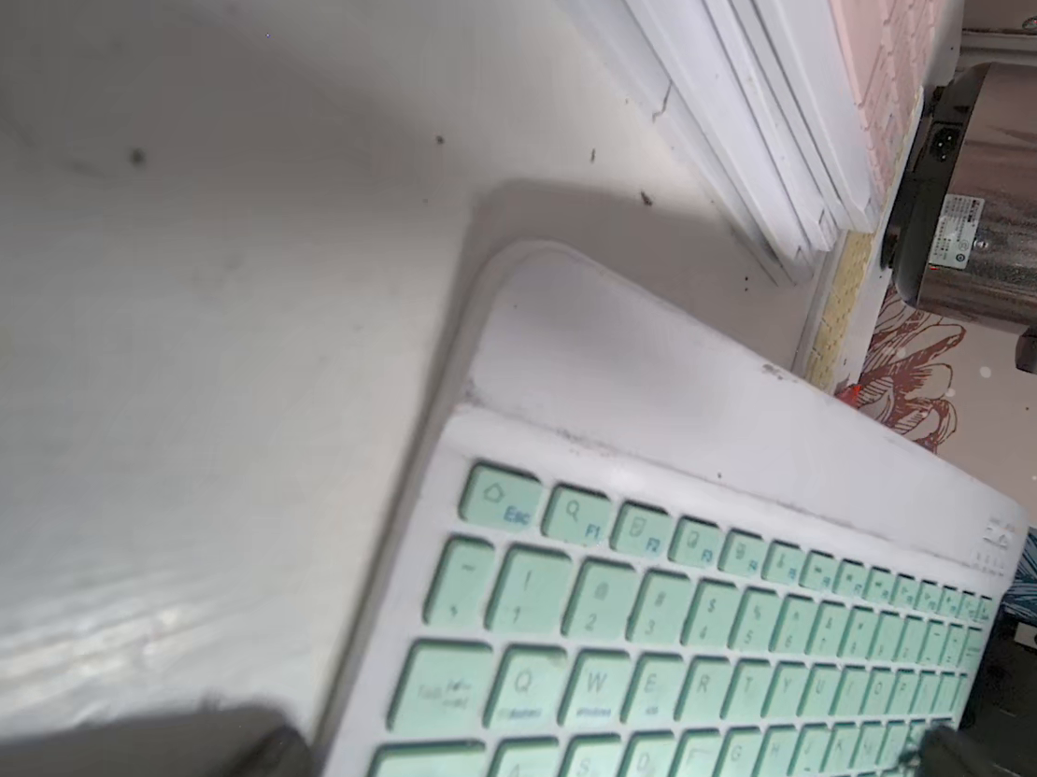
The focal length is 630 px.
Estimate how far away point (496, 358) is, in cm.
10.0
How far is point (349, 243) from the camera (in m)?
0.079
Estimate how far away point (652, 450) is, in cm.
12.4
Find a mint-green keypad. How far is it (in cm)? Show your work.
Pixel: (502, 495)
Edges: (464, 490), (536, 510)
Size in pixels = sqrt((536 - 464)^2 + (510 - 490)^2) = 75 px
True size: about 1.3 cm
Depth = focal length * true size / size in pixels = 630 * 1.3 / 75 = 10.9 cm
